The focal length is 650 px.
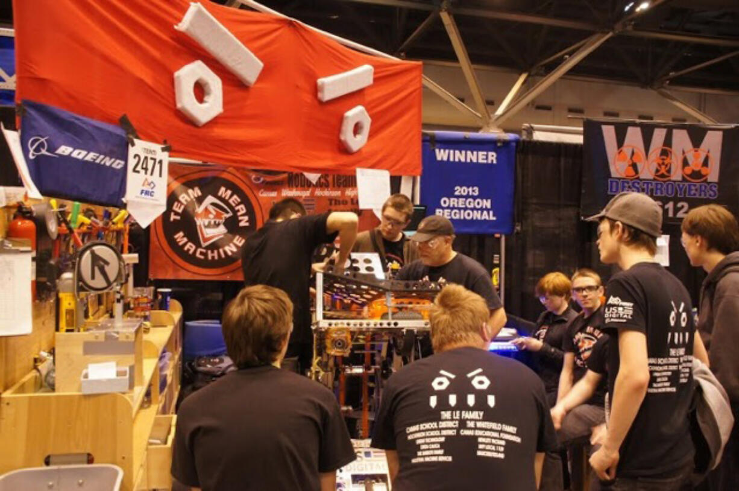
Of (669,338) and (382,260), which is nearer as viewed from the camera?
(669,338)

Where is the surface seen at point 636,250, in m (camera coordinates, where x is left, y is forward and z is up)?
(-0.91, 2.20, -0.02)

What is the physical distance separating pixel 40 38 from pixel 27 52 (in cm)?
8

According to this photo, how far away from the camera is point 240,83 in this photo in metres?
3.52

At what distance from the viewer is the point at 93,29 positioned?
9.41 ft

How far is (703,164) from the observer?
5320mm

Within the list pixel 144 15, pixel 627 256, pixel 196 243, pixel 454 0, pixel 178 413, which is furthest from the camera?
pixel 454 0

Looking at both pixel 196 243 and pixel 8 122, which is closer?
pixel 8 122

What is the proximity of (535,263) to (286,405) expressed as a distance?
3959 mm

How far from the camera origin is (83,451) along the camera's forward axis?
2.22 metres

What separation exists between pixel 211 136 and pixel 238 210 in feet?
5.24

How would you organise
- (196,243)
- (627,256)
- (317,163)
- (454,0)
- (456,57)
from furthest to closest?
(456,57) > (454,0) > (196,243) > (317,163) > (627,256)

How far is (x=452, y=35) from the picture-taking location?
6.78m

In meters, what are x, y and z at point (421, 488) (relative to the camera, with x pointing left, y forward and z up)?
(-0.14, 1.80, -0.68)

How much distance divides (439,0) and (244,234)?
134 inches

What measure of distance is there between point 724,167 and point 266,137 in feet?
12.8

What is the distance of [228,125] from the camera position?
138 inches

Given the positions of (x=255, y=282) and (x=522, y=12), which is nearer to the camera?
(x=255, y=282)

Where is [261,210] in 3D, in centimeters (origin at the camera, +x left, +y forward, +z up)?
(83, 502, 27)

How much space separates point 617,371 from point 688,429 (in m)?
0.39

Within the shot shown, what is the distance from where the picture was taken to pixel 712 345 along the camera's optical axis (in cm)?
264

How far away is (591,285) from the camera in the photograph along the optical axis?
3574 mm

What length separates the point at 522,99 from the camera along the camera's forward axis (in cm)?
759
